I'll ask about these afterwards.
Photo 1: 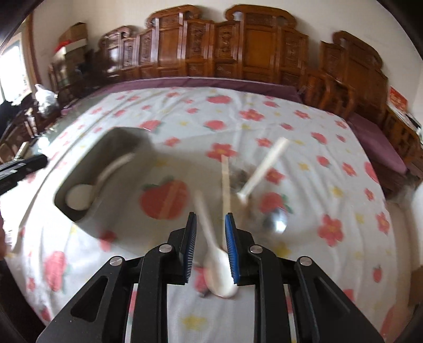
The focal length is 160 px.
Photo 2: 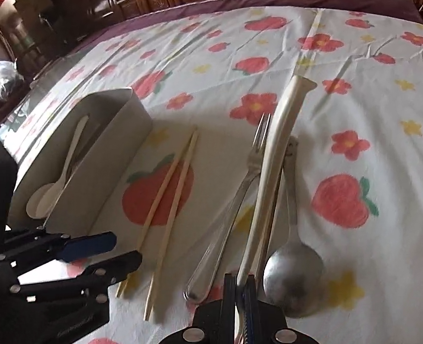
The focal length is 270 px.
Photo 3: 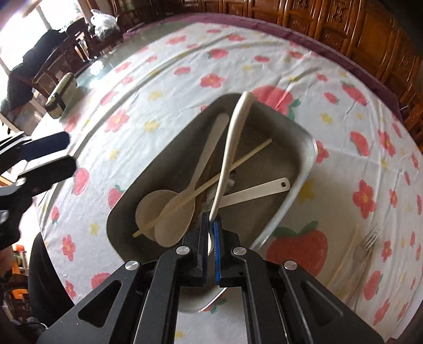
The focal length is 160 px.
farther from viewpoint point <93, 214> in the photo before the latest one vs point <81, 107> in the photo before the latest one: point <81, 107> in the photo before the latest one
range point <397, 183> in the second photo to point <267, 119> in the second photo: 14.3 cm
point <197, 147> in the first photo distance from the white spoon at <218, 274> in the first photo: 23.5 cm
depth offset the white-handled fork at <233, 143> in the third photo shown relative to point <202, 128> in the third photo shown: -9.2 cm
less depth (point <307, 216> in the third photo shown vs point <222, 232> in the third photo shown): point <222, 232> in the third photo shown
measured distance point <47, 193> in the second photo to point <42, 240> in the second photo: 13.4 cm
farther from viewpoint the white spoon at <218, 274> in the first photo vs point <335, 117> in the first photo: point <335, 117> in the first photo
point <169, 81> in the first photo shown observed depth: 102.5 cm
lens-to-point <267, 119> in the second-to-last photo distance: 26.9 cm
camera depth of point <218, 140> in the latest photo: 17.1 cm
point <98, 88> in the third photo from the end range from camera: 125.6 cm
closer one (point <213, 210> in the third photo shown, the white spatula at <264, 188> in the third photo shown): point <213, 210> in the third photo shown
